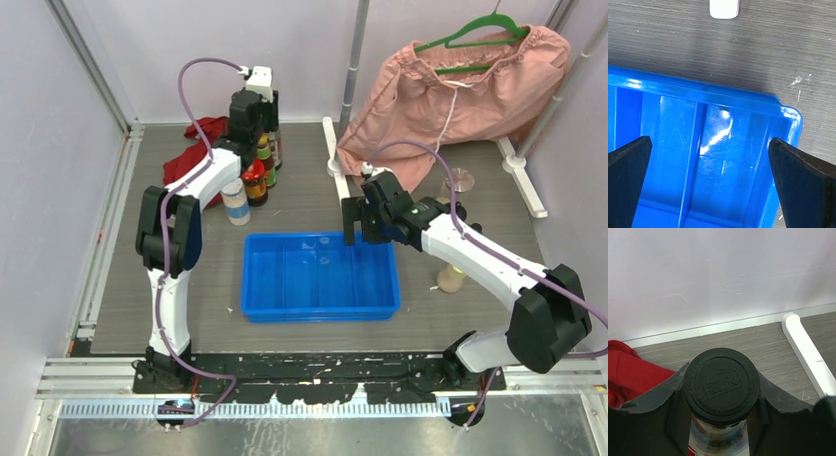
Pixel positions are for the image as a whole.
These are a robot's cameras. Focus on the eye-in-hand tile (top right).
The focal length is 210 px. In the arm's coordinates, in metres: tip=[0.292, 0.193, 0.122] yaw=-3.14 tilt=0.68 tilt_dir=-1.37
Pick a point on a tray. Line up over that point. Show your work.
Tray: at (655, 83)
Going straight down, the gripper lands at: (722, 113)
Offset right in the picture ≈ -0.048 m
Offset up in the picture ≈ 0.040 m
Picture right, in the arm's axes = (cos(yaw), sin(yaw)) = (cos(-3.14), sin(-3.14)) = (-1.000, -0.002)
Picture up, in the arm's axes = (-sin(yaw), cos(yaw)) = (0.002, -1.000)
Move = offset right · picture right + offset up · picture up = -0.048 · (-1.000, -0.002) + 0.040 · (0.002, -1.000) = (0.048, -0.040) m
Goal = tip + move = (0.292, 0.193) + (0.048, -0.040) = (0.340, 0.153) m
Distance to move = √(0.048² + (-0.040)²) = 0.062 m
Lined up before the move (within 0.02 m)? 0.062 ≥ 0.02, so no
